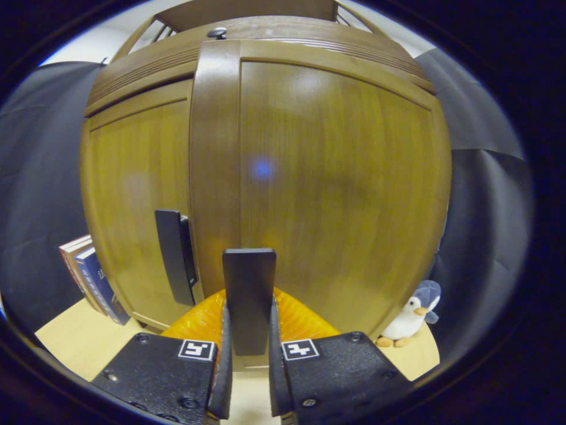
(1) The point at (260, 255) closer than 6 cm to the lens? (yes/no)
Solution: no
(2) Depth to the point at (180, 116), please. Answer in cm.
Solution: 16.6 cm
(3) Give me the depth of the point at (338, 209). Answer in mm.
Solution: 159 mm
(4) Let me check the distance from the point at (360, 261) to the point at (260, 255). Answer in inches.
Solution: 4.6 in
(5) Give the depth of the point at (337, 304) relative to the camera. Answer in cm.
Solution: 19.1 cm
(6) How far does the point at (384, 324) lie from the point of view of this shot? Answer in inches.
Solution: 8.1 in
